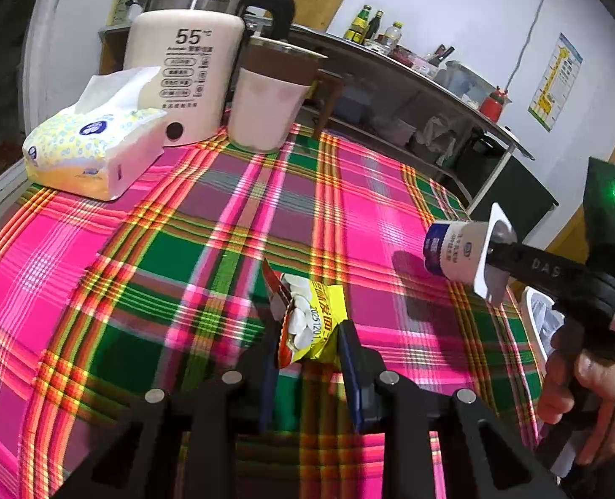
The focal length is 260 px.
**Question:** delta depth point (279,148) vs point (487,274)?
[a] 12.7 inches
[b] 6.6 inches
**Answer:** [b] 6.6 inches

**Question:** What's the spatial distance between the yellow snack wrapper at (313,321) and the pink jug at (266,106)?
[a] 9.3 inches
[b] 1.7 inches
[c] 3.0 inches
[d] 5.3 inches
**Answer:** [a] 9.3 inches

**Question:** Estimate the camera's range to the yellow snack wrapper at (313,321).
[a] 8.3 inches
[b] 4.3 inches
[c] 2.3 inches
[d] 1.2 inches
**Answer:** [b] 4.3 inches

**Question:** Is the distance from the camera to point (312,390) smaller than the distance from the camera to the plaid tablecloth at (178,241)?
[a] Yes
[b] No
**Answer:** [a] Yes

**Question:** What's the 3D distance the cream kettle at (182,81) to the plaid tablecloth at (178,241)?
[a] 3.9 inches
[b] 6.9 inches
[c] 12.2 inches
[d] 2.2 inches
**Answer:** [b] 6.9 inches

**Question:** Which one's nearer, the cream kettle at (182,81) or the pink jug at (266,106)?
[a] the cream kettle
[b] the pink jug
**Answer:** [a] the cream kettle

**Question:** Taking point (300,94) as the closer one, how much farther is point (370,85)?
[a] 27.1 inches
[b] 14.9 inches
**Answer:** [a] 27.1 inches

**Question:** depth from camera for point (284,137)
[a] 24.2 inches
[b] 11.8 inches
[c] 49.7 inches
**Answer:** [b] 11.8 inches

